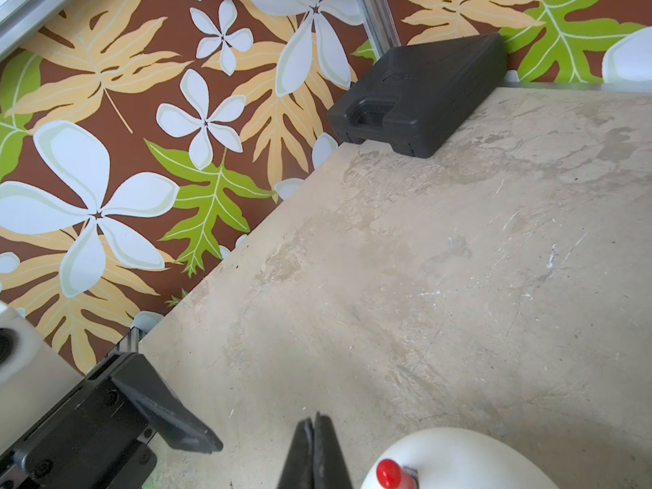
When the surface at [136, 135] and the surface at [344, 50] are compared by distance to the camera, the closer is the surface at [136, 135].
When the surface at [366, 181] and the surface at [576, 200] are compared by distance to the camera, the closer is the surface at [576, 200].
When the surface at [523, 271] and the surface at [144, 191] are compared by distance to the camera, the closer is the surface at [523, 271].
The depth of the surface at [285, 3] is 545 mm.
